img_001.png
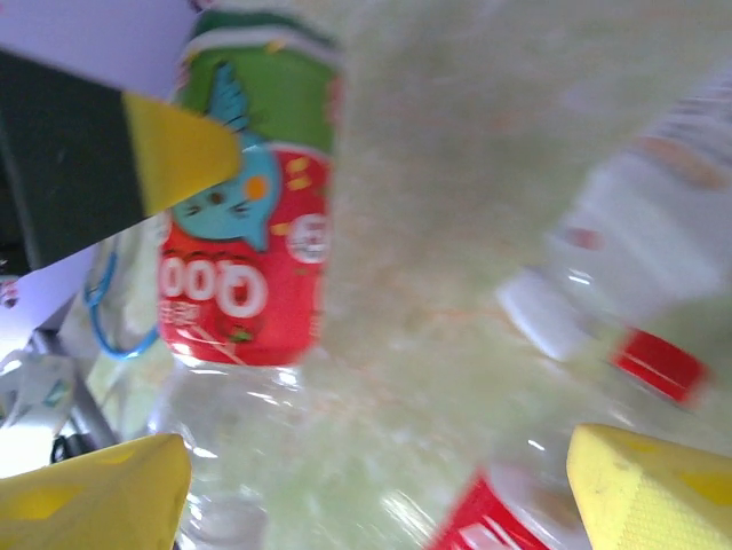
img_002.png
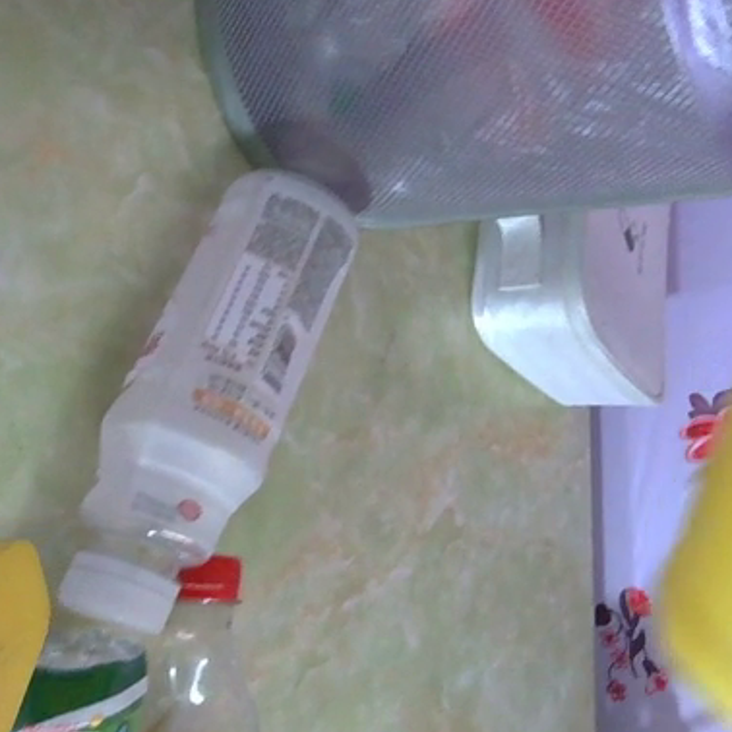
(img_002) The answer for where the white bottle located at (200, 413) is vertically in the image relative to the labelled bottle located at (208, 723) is up.
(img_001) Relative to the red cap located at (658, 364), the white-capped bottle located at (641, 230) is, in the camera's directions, 10mm left, 49mm up and 6mm back.
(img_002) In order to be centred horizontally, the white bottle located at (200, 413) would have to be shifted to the right.
